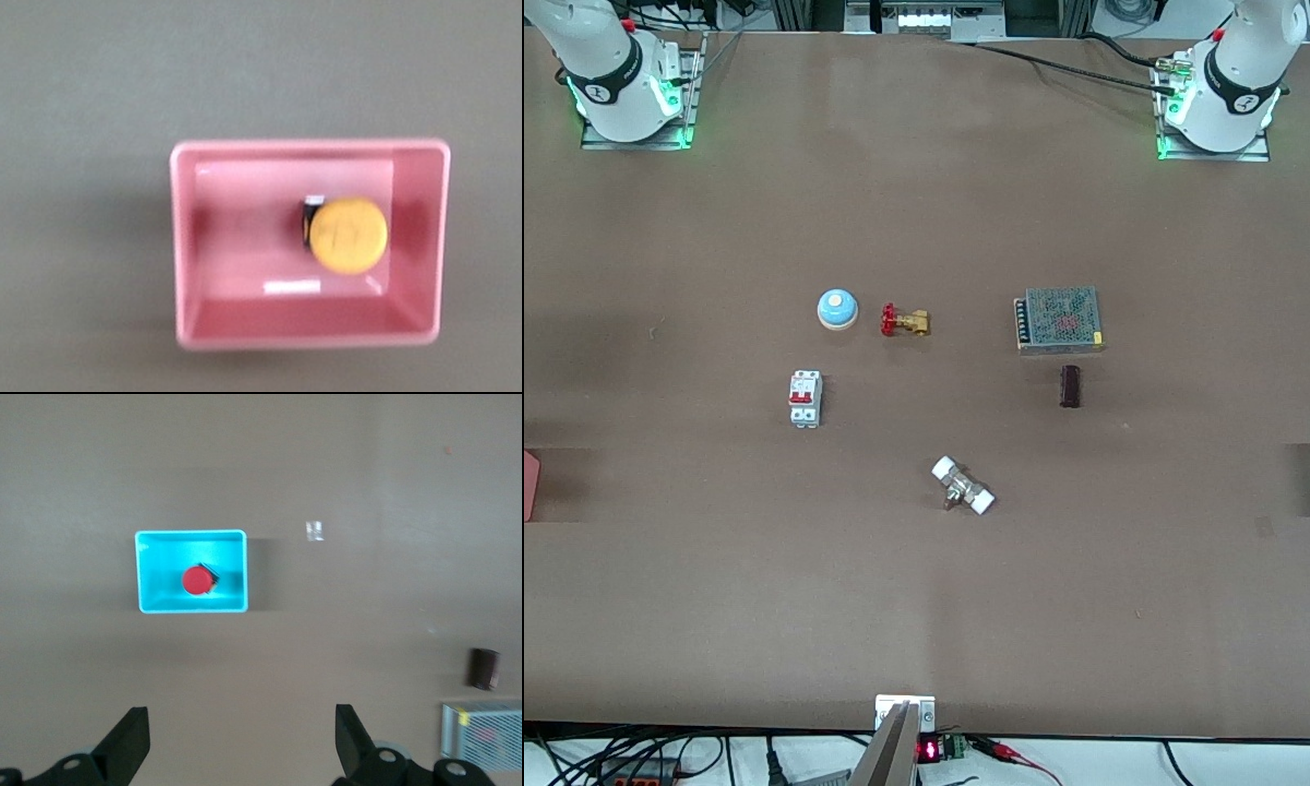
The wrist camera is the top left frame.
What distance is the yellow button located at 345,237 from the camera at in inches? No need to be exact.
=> 11 inches.
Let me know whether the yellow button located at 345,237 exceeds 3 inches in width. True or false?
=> False.
